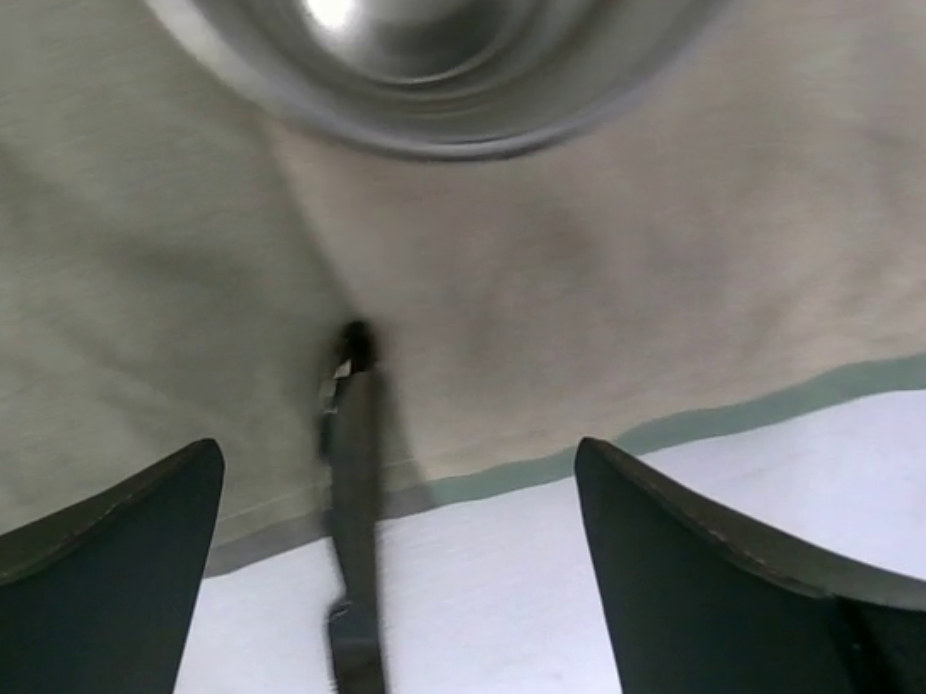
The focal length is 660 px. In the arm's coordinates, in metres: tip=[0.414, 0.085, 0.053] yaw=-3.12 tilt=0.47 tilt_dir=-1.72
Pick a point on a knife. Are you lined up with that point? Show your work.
Knife: pixel (353, 396)
Going straight down, the gripper lands at: (386, 393)
Gap right in the picture ≈ -0.009 m
Gap up in the picture ≈ 0.000 m
Picture right, in the arm's axes = (cos(yaw), sin(yaw)) = (cos(-3.12), sin(-3.12)) = (-1.000, -0.022)
Picture up, in the arm's axes = (-sin(yaw), cos(yaw)) = (0.022, -1.000)
Move = gap right × picture right + gap up × picture up = -0.009 × (-1.000, -0.022) + 0.000 × (0.022, -1.000) = (0.009, 0.000) m
Target = tip + move = (0.414, 0.085) + (0.009, 0.000) = (0.423, 0.085) m
Length of the move = √(0.009² + 0.000²) = 0.009 m
Lined up (within 0.02 m)? 0.009 < 0.02, so yes
